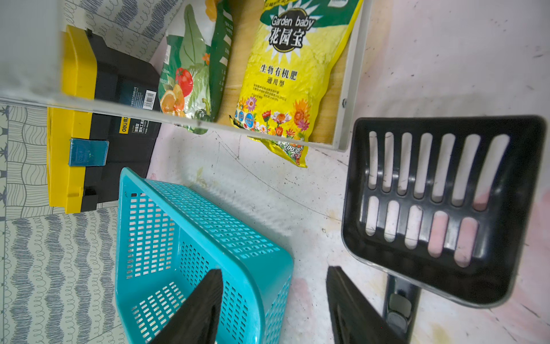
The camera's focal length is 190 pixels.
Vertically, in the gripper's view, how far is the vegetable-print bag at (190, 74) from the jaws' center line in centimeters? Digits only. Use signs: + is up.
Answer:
7.9
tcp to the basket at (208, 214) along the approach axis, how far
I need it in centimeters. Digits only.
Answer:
15.2
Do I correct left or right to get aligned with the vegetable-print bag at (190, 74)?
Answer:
left
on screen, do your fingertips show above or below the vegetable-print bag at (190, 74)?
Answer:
below
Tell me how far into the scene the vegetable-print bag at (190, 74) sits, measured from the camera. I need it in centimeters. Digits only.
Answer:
22.4
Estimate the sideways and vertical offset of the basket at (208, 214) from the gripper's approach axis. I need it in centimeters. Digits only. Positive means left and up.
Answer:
9.2, -8.7
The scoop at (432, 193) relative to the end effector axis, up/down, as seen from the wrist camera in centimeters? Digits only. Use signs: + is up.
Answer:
0.3
